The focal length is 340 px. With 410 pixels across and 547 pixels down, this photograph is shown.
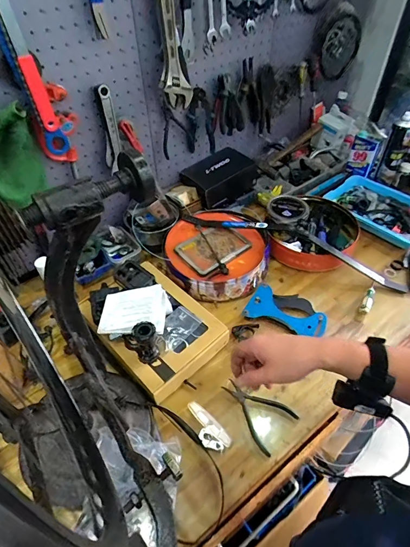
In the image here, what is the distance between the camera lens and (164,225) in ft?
3.35

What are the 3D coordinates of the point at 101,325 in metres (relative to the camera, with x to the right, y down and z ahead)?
(-0.230, 0.116, 0.751)

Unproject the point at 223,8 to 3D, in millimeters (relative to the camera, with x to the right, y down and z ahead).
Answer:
(45, -638, 814)

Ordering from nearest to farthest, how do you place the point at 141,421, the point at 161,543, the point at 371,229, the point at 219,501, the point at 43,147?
the point at 161,543 → the point at 219,501 → the point at 141,421 → the point at 43,147 → the point at 371,229

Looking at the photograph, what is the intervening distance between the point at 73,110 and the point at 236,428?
2.594ft

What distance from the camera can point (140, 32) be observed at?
0.77 m

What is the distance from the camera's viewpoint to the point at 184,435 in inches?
26.61

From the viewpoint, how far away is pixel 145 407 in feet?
2.27

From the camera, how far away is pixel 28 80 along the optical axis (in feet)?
2.14

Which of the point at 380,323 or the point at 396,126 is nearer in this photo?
the point at 380,323

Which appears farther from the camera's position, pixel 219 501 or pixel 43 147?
pixel 43 147

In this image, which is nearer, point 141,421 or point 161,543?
point 161,543

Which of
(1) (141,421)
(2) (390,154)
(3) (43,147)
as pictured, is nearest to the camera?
(1) (141,421)

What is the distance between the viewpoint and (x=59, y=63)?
28.28 inches

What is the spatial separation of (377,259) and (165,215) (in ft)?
2.21

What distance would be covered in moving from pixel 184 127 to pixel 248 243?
1.271 ft

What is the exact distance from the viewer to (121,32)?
0.75m

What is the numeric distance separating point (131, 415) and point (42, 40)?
77.0 centimetres

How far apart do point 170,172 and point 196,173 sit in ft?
0.32

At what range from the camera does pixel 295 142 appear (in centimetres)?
127.2

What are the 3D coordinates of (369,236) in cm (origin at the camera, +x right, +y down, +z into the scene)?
(53.0, -12.0, 108.8)

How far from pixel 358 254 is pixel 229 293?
493 mm

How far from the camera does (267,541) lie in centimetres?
73.7
